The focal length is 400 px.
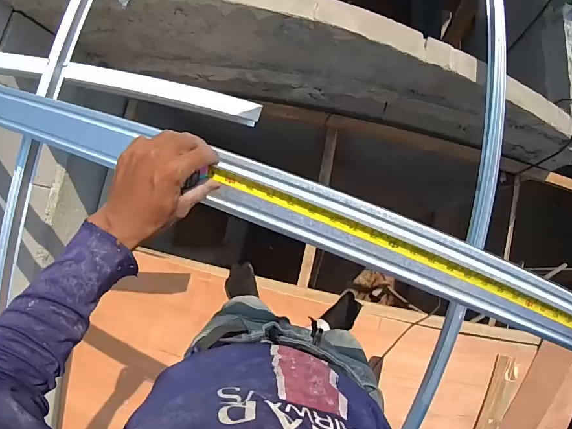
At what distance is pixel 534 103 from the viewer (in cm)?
98.9

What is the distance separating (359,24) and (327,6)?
8.5 cm

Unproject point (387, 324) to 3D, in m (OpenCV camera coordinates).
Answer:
(0.377, 0.390, 1.377)

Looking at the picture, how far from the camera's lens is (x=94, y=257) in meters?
0.355

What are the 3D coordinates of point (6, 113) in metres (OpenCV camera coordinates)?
(-0.503, -0.194, 0.582)

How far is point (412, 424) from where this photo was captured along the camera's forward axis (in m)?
0.857

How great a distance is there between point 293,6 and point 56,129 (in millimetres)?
594

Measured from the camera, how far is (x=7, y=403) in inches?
9.28

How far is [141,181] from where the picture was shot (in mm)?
379

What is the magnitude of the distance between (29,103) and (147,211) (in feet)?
1.354

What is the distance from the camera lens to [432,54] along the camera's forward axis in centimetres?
92.0

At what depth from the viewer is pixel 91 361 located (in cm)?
144.4

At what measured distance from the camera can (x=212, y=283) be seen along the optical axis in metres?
1.471

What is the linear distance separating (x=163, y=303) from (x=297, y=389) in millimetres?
1181

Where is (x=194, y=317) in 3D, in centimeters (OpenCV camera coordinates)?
(-33.6, 38.3, 141.8)

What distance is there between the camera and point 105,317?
144.5 cm
